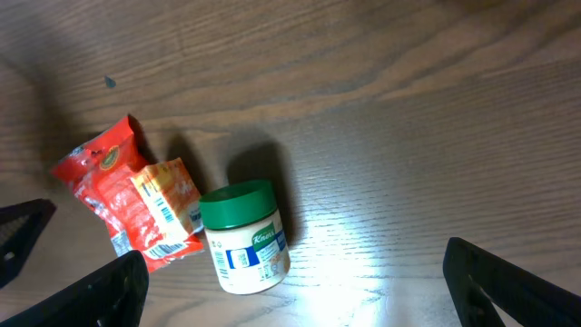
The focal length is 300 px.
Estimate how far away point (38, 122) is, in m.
0.355
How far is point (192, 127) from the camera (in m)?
0.297
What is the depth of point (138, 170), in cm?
29.4
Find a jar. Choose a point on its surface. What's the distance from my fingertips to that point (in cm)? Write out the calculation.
Where the fingertips would meet: pixel (287, 270), depth ~ 9.5 cm
Jar: pixel (239, 209), depth ~ 23.1 cm
Forward = object depth - fingertip depth = 23.1 - 9.5 = 13.6 cm
Right of the fingertips ~ -3.8 cm
Down from the fingertips ~ 0.2 cm
Straight-line distance = sqrt(forward**2 + right**2 + down**2) = sqrt(13.6**2 + (-3.8)**2 + 0.2**2) = 14.1 cm
